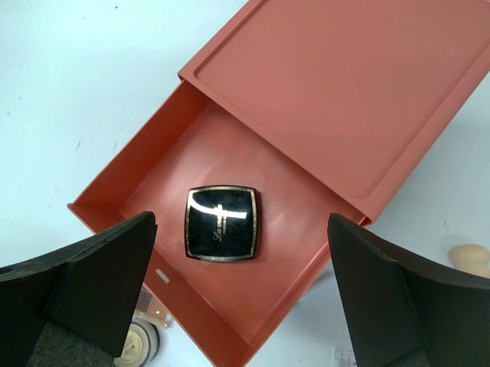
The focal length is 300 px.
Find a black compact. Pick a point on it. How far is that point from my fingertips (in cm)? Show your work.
Where the fingertips would meet: pixel (239, 219), depth ≈ 14.9 cm
Black compact: pixel (222, 213), depth ≈ 26.2 cm
Forward = object depth - fingertip depth = 26.2 - 14.9 = 11.3 cm
Right of the fingertips ≈ -2.0 cm
Down from the fingertips ≈ 0.9 cm
Straight-line distance = √(forward² + right² + down²) = √(11.3² + (-2.0)² + 0.9²) = 11.5 cm
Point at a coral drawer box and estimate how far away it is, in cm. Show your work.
Position in the image: (314, 102)
Edges: (202, 49), (381, 210)
Size in pixels = √((381 - 202)² + (210 - 49)²) = 241 px
Real size ≈ 18.0 cm
Depth = focal length × real size / size in pixels = 300 × 18.0 / 241 = 22.4 cm
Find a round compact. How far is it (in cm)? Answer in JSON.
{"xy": [142, 343], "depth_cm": 37.9}
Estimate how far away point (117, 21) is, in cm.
53.9
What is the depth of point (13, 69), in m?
0.54
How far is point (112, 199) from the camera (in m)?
0.28
